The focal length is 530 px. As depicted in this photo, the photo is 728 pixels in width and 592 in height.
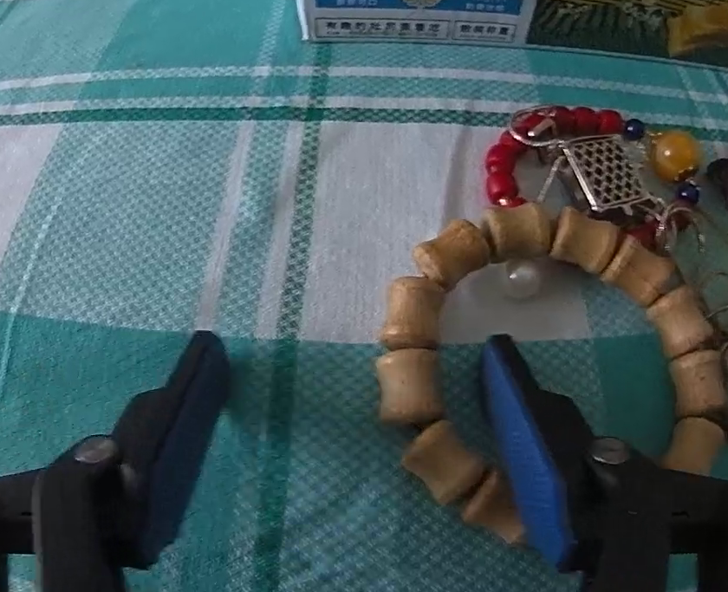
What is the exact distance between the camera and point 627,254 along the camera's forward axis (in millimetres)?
122

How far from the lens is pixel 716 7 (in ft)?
0.526

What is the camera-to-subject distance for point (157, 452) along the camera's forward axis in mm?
79

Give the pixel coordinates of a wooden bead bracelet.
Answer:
(406, 356)

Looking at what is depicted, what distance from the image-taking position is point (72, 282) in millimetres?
136

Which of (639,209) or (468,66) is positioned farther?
(468,66)

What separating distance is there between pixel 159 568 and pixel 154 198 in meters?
0.103

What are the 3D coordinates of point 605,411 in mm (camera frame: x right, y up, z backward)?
(60, -31, -123)

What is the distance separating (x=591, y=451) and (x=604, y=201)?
0.084m

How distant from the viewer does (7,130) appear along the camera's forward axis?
162 millimetres

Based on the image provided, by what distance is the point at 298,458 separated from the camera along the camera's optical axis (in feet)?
0.386

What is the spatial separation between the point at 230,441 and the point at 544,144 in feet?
0.391

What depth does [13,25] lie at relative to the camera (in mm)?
196

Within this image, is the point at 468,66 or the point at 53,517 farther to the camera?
the point at 468,66

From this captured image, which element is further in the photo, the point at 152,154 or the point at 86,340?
the point at 152,154

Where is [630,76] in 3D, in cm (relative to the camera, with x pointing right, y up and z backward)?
(10.9, 8.4, -18.4)

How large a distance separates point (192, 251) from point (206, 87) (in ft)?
0.225

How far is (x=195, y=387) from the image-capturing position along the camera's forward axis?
0.327 feet
